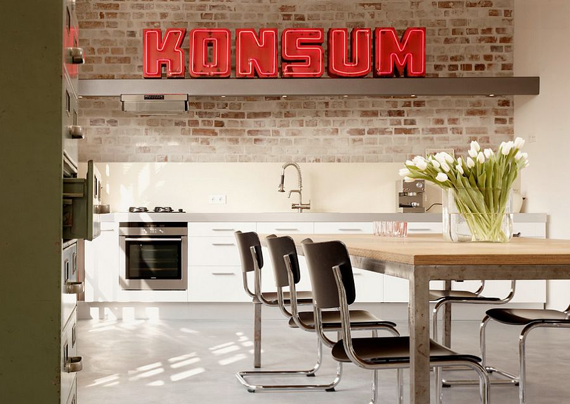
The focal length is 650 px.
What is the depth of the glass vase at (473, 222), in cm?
267.4
